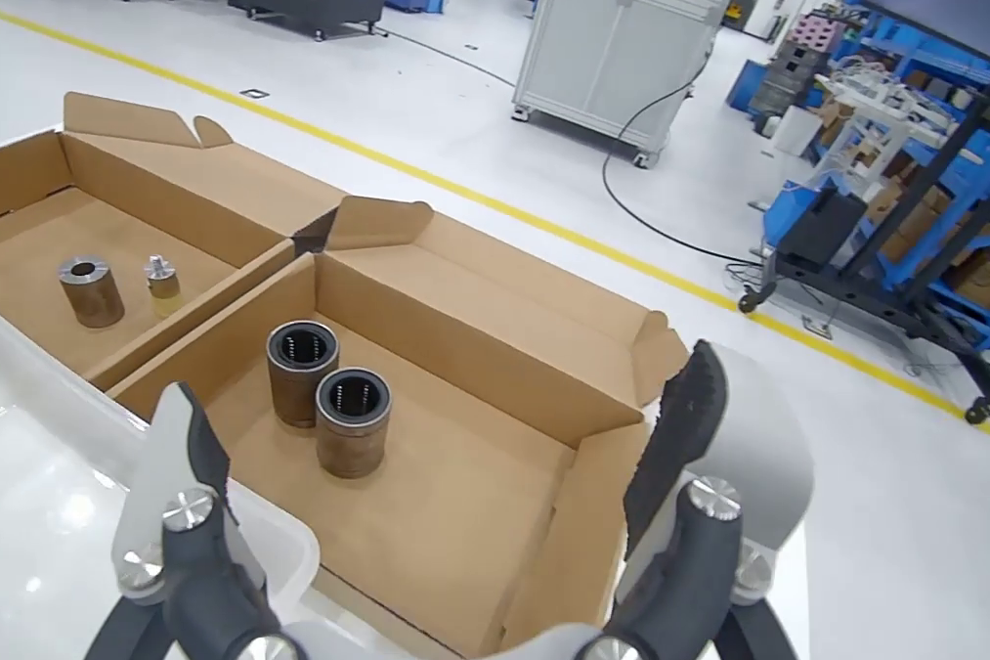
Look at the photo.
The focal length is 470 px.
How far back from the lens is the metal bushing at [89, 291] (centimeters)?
about 38 cm
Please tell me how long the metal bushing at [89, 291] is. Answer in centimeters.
about 6 cm
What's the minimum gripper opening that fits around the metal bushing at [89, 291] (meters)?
about 0.04 m
